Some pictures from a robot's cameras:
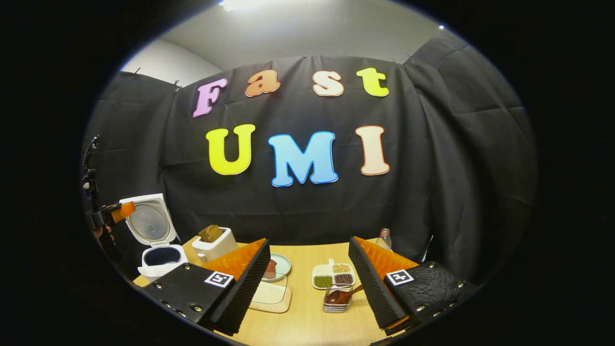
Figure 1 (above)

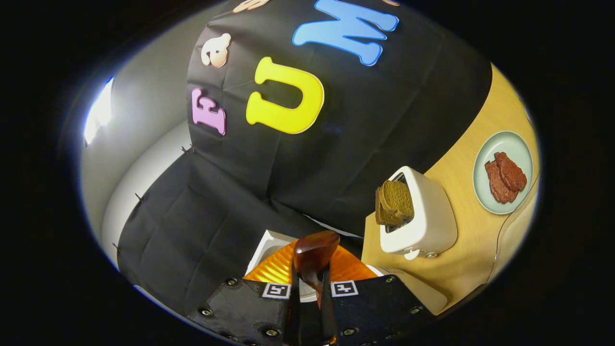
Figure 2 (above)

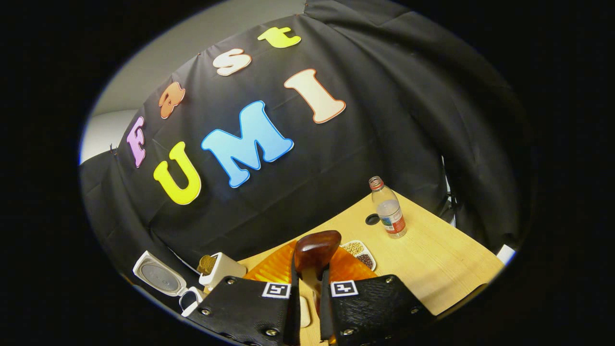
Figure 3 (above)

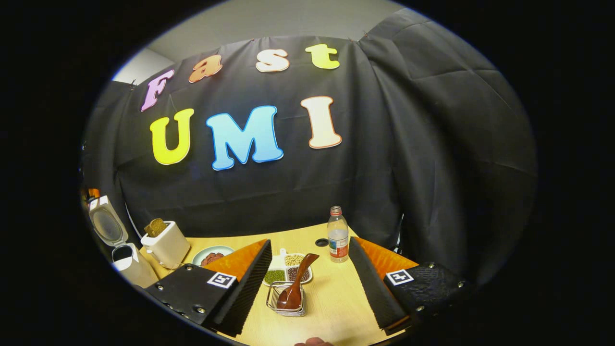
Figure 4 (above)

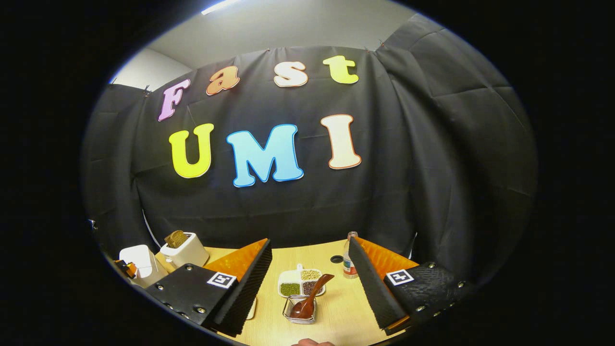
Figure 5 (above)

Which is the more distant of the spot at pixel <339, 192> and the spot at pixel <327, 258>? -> spot at pixel <339, 192>
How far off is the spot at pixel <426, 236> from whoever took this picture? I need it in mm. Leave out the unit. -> 508
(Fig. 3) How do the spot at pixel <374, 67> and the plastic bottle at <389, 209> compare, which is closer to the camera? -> plastic bottle at <389, 209>
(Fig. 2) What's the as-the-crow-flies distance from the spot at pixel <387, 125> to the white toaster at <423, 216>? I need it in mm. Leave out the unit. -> 354
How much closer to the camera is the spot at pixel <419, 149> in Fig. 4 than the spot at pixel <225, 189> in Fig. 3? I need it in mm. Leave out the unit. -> 101
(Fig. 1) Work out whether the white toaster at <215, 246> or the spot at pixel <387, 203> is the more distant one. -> spot at pixel <387, 203>
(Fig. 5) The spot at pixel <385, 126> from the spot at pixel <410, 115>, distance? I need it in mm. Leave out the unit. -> 161
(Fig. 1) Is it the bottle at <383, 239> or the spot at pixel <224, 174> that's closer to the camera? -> bottle at <383, 239>
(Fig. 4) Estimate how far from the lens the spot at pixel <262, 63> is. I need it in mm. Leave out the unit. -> 633
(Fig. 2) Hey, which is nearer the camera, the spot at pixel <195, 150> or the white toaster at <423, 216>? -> white toaster at <423, 216>
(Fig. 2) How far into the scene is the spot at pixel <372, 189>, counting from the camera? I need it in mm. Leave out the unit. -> 619
